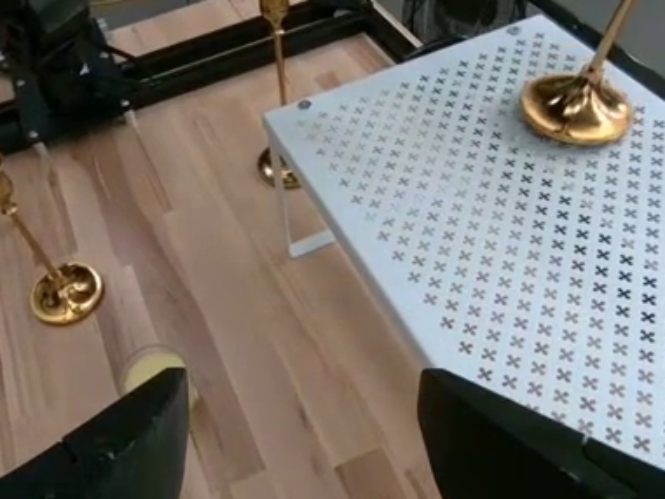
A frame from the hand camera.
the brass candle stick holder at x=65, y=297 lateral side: Left
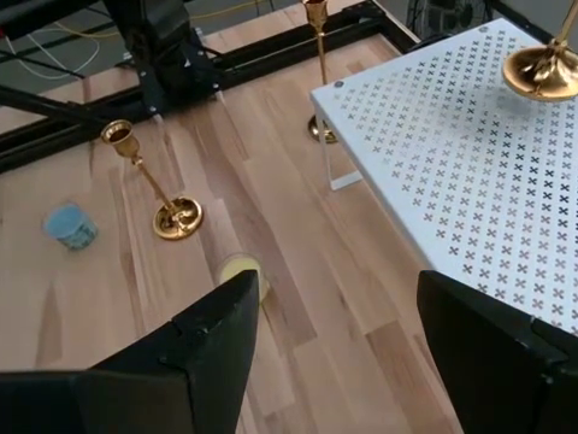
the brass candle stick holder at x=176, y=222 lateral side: Left
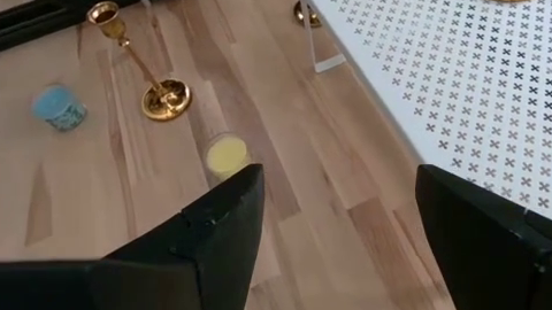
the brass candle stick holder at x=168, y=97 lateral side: Left
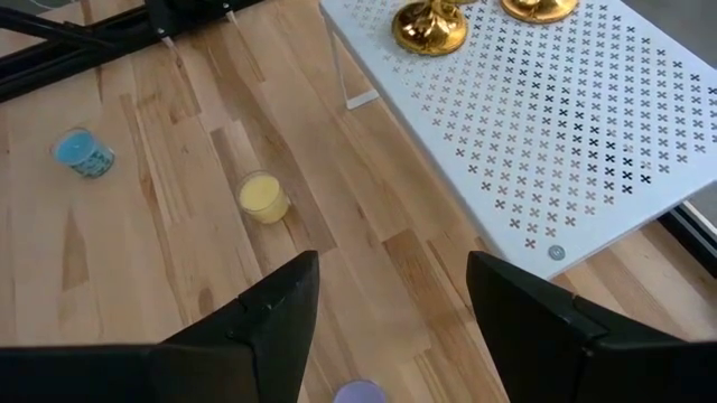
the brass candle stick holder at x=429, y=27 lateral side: Right
